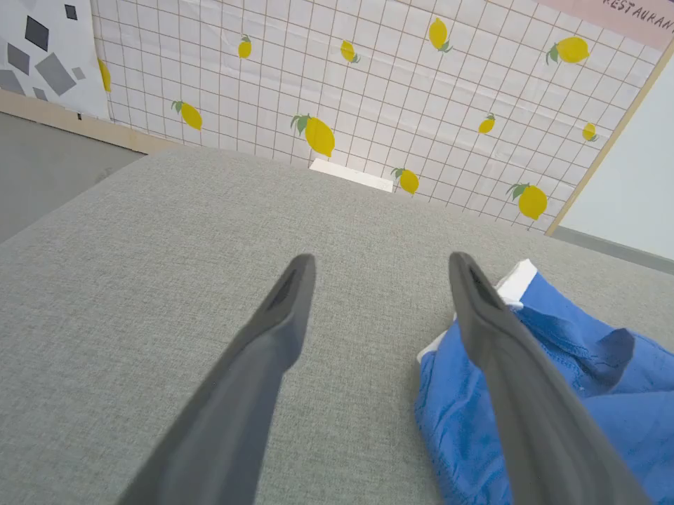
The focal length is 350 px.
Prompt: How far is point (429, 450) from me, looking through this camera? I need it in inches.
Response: 7.2

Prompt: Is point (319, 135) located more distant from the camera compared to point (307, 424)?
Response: Yes

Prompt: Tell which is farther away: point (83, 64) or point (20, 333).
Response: point (83, 64)

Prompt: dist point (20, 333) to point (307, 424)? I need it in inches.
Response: 6.7

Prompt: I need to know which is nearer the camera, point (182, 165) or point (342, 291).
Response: point (342, 291)

